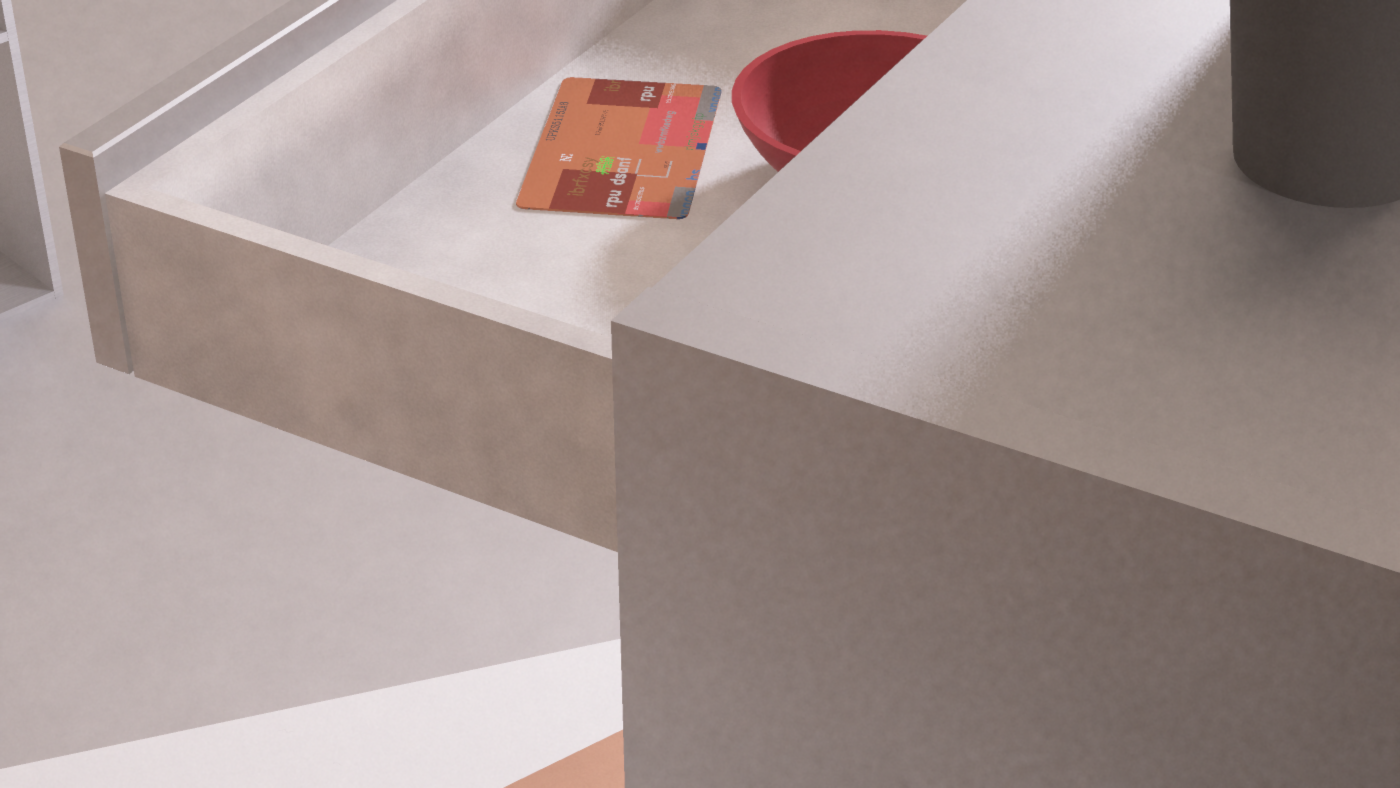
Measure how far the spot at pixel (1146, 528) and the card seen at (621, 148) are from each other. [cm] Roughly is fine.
About 33 cm
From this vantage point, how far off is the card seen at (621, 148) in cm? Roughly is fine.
About 80 cm
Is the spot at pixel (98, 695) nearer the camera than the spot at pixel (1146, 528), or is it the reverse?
The spot at pixel (1146, 528)
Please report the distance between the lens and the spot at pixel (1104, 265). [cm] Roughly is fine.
About 58 cm
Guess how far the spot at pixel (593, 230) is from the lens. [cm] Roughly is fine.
About 76 cm
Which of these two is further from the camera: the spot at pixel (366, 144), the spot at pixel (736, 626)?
The spot at pixel (366, 144)
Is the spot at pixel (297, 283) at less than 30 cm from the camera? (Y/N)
N
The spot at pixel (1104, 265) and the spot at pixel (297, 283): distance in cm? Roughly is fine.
About 21 cm
